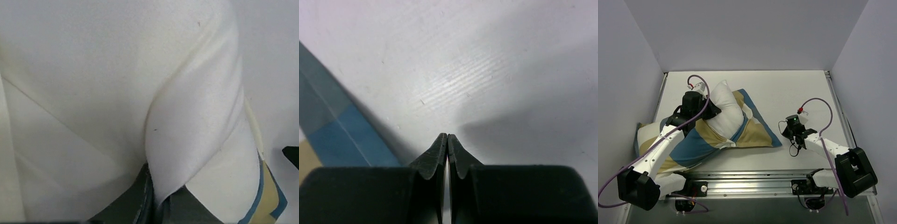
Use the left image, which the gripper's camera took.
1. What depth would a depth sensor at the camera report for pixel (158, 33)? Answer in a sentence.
In this image, the depth of pixel (158, 33) is roughly 146 mm.
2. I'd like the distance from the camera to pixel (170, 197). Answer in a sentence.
The scene depth at pixel (170, 197) is 94 mm.
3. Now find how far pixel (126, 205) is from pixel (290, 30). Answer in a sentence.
A straight line from pixel (290, 30) to pixel (126, 205) would be 548 mm long.
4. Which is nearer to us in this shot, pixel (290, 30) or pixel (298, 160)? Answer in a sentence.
When pixel (290, 30) and pixel (298, 160) are compared by distance to the camera, the closer is pixel (298, 160).
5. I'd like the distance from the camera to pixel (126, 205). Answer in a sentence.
Pixel (126, 205) has a depth from the camera of 88 mm.
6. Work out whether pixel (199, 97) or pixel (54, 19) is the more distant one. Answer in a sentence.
Between pixel (199, 97) and pixel (54, 19), the more distant from the lens is pixel (54, 19).
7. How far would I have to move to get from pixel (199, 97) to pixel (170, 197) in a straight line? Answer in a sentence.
The segment joining pixel (199, 97) and pixel (170, 197) has a length of 59 mm.
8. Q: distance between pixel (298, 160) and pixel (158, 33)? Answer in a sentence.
Going straight from pixel (298, 160) to pixel (158, 33) covers 380 mm.
